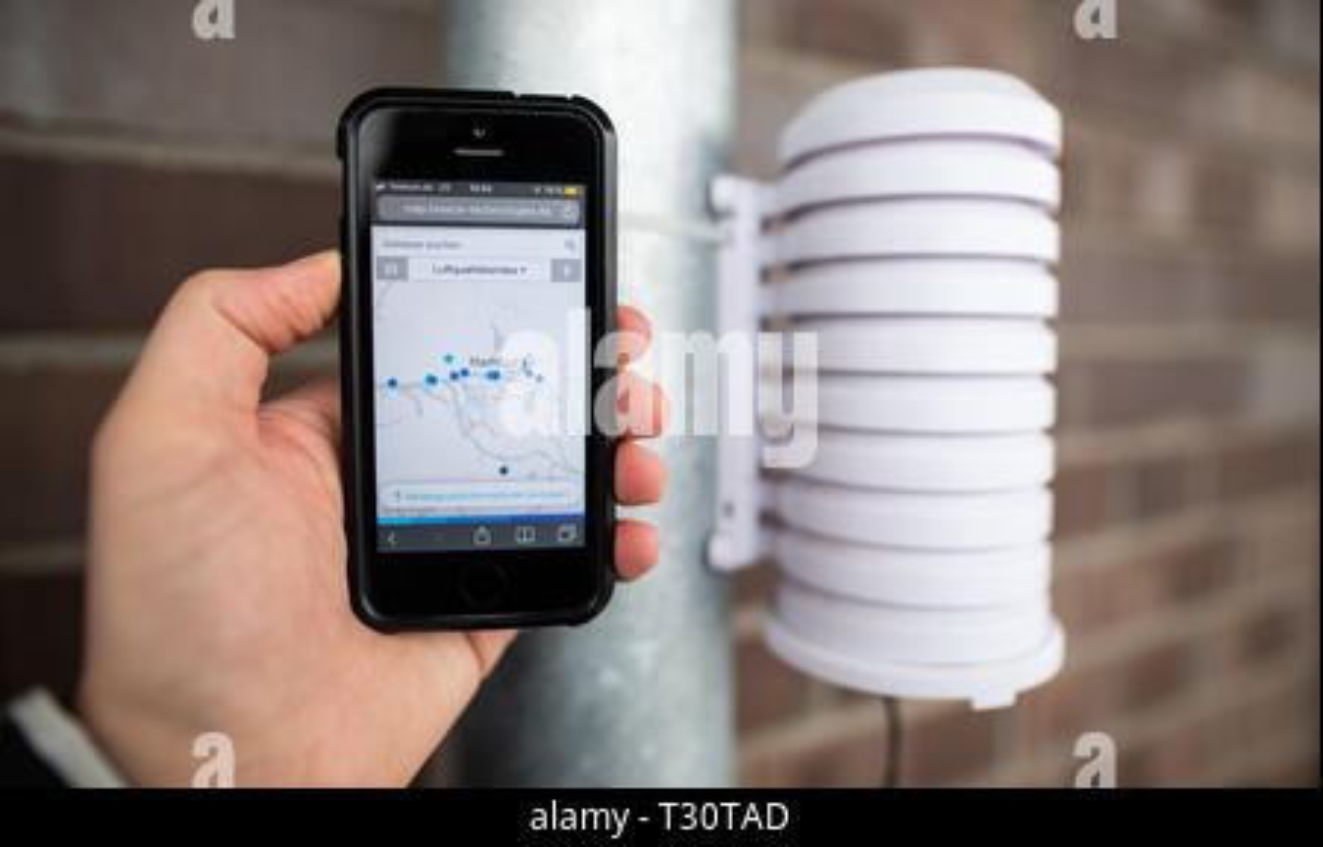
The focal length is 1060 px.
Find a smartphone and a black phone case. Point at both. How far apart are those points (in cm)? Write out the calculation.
Smartphone: at (474, 360), depth ≈ 26.2 cm
Black phone case: at (354, 366), depth ≈ 25.6 cm
Gap across the image ≈ 2.8 cm
Depth gap = 26.2 - 25.6 = 0.6 cm
Distance = sqrt(gap across the image^2 + depth gap^2) = sqrt(2.8^2 + 0.6^2) = 2.9 cm
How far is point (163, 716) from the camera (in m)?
0.253
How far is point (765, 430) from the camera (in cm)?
29.2
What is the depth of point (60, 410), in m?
0.289
